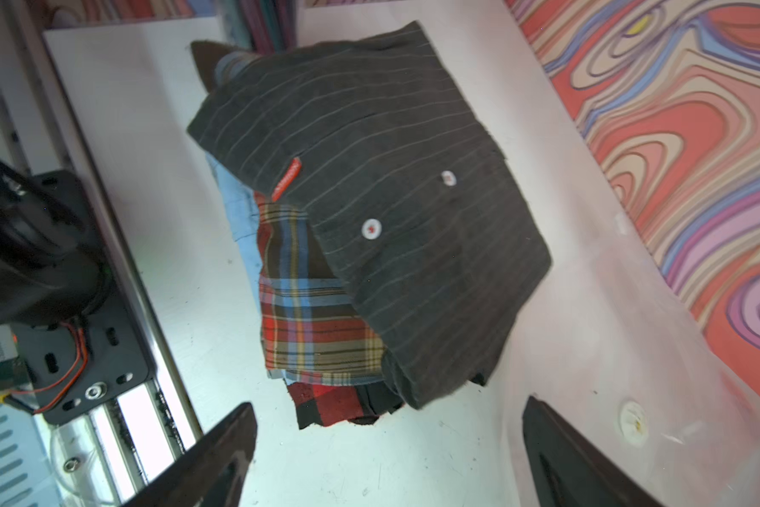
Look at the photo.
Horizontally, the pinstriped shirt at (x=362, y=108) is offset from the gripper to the left.
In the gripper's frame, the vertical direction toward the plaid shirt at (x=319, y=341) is down.
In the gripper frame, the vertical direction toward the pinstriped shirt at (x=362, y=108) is up.
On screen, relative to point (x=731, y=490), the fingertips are higher.
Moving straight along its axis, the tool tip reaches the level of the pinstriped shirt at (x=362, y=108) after 15.6 cm.
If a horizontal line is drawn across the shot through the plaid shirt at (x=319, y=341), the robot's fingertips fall below it.
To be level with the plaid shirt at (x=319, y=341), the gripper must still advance 10.5 cm.
